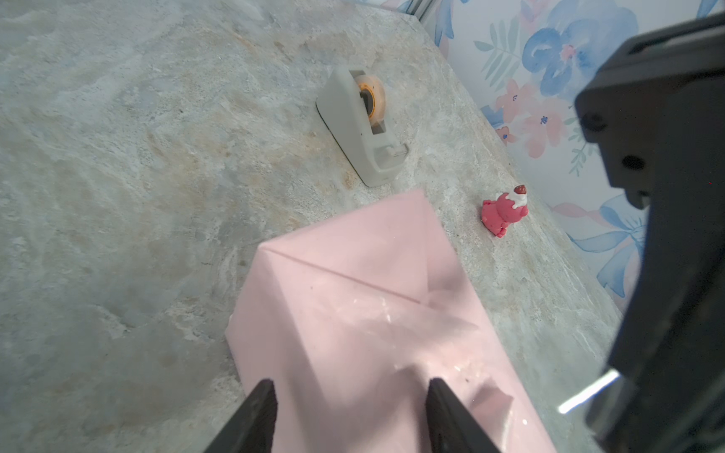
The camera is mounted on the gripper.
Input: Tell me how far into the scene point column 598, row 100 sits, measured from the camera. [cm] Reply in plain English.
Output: The camera is separated from point column 598, row 100 by 9 cm.
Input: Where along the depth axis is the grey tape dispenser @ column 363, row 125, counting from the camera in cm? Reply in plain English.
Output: In this image, the depth of the grey tape dispenser @ column 363, row 125 is roughly 29 cm.
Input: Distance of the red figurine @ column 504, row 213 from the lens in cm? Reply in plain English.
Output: The depth of the red figurine @ column 504, row 213 is 37 cm.
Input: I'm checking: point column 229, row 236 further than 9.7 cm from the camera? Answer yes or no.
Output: yes
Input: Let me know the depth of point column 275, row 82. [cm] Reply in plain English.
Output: Relative to the camera, point column 275, row 82 sits at a depth of 30 cm.
